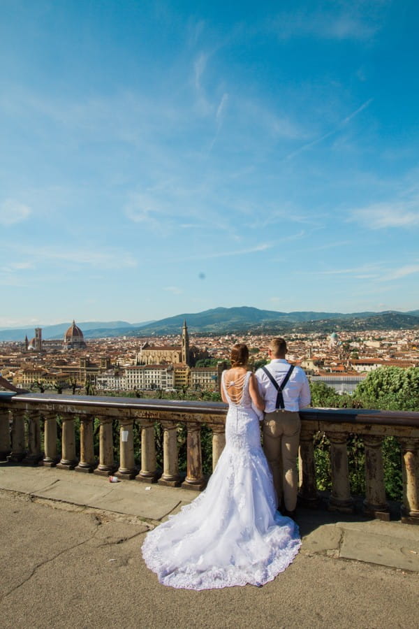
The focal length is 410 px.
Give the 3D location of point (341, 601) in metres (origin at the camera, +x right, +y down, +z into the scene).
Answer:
(0.65, 1.41, 2.02)

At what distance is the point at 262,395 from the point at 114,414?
1575 millimetres

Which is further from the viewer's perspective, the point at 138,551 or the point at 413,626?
the point at 138,551

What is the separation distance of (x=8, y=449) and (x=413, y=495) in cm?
407

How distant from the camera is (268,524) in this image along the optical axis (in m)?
2.72

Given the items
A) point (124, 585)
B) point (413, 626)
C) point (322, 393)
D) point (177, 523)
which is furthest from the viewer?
point (322, 393)

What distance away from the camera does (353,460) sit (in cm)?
967

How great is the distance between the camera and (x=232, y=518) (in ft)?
8.77

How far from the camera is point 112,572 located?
2.32 m

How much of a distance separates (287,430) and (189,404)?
0.96 m

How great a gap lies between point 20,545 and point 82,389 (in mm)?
69413

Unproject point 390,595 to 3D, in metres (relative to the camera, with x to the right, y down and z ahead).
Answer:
(0.91, 1.40, 2.06)

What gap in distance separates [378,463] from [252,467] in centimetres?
94

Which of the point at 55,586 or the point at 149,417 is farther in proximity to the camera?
the point at 149,417

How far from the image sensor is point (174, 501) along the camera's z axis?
3.29 m

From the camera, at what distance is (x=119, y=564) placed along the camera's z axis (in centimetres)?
239

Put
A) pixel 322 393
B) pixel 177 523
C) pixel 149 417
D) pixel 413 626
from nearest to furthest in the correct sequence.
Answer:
pixel 413 626
pixel 177 523
pixel 149 417
pixel 322 393

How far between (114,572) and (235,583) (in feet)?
2.23

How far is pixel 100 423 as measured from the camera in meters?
3.95

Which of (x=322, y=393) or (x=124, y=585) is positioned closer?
(x=124, y=585)

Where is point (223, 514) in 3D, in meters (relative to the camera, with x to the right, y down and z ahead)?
(0.09, 1.29, 2.66)

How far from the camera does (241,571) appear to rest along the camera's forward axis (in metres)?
2.32

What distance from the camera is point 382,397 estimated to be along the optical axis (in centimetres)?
1360
